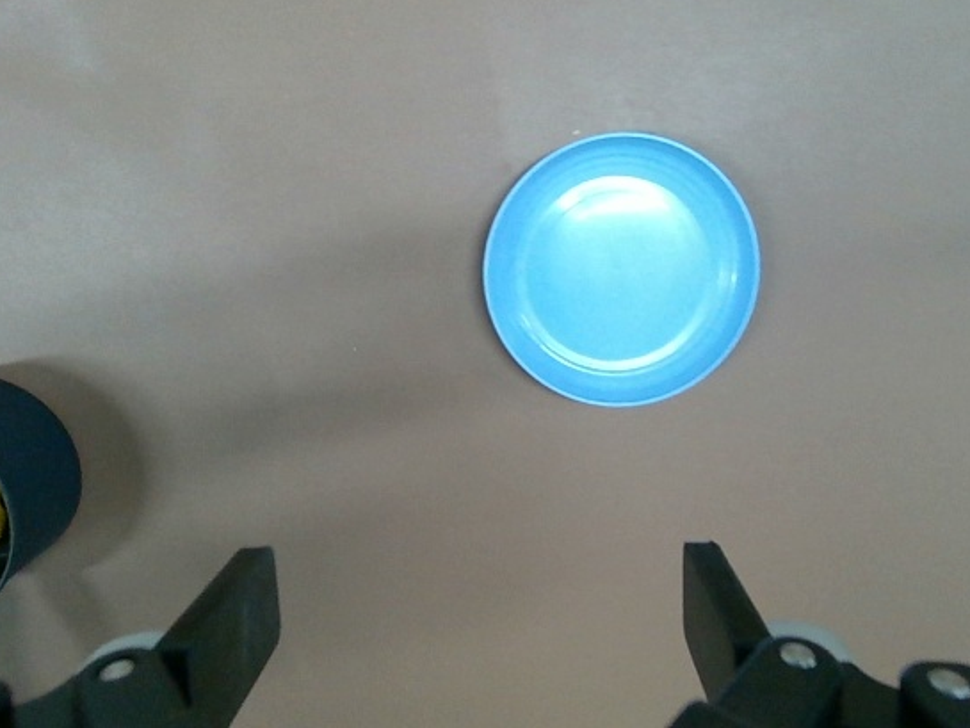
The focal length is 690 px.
Calculate the tool-frame translation, excluding approach, that aligns the gripper with the plate at (622, 260). Use centimeters. Positive means left and down.
(-8.5, -5.1)

What forward advance puts the fingertips level with the plate at (622, 260)? Use centimeters.
35.1

